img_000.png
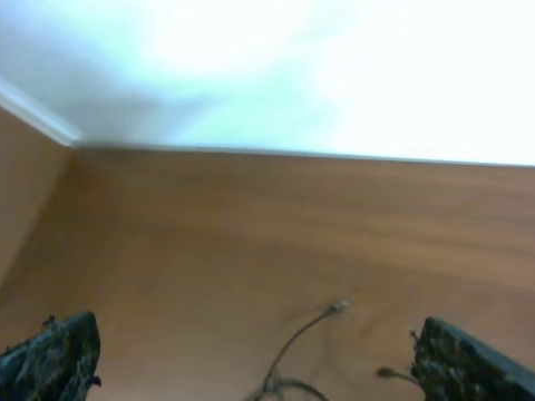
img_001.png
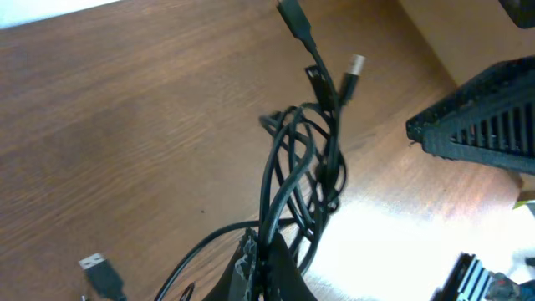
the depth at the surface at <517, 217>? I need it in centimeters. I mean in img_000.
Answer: 41.7 cm
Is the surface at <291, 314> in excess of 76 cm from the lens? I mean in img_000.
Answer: no
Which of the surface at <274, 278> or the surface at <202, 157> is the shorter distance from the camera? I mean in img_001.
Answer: the surface at <274, 278>
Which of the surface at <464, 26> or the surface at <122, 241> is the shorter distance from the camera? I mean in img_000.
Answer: the surface at <464, 26>
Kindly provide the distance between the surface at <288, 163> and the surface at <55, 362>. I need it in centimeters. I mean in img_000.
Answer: 53.1 cm
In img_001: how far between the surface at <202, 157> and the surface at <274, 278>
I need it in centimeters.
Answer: 35.0 cm
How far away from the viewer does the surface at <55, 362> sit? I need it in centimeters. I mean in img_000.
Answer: 7.3 cm
